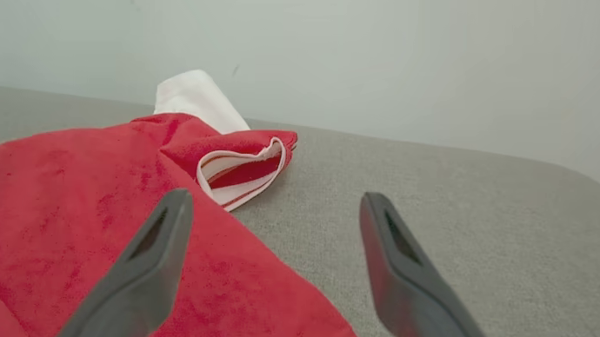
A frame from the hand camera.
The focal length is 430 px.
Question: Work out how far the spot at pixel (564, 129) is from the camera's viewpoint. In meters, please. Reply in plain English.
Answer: Along the camera's viewing axis, the spot at pixel (564, 129) is 0.657 m out.

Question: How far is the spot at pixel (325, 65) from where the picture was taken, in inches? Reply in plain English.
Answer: In this image, the depth of the spot at pixel (325, 65) is roughly 24.4 in.

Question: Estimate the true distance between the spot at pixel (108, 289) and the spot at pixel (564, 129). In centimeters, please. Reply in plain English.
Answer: The distance of the spot at pixel (108, 289) from the spot at pixel (564, 129) is about 72.8 cm.

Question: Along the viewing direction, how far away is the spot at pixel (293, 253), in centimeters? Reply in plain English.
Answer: The camera is separated from the spot at pixel (293, 253) by 26.6 cm.

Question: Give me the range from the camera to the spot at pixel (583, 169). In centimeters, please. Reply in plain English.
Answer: The z-distance from the camera to the spot at pixel (583, 169) is 69.2 cm.

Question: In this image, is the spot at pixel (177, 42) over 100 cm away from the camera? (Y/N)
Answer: N.

